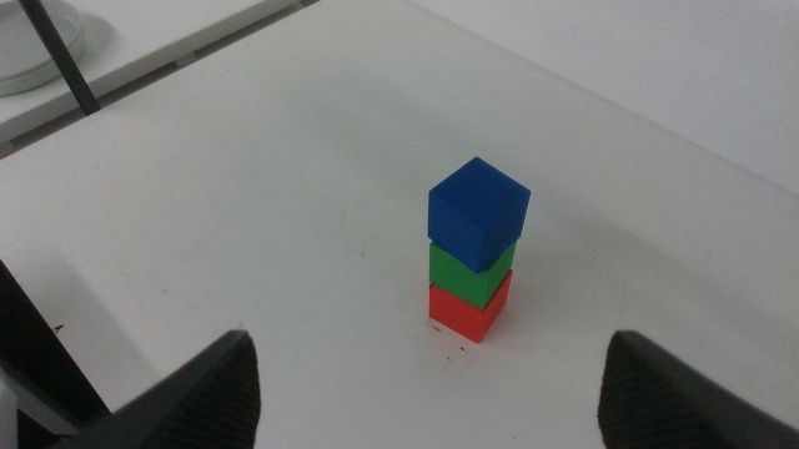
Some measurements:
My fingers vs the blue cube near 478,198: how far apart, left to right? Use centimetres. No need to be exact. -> Right 5 centimetres.
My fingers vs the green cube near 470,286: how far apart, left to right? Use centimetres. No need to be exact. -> Right 5 centimetres.
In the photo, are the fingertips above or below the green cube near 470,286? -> Below.
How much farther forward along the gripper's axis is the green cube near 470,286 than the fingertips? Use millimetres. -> Approximately 276 millimetres.
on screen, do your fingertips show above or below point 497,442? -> Above.
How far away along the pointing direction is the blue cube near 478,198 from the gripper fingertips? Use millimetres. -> Approximately 258 millimetres.
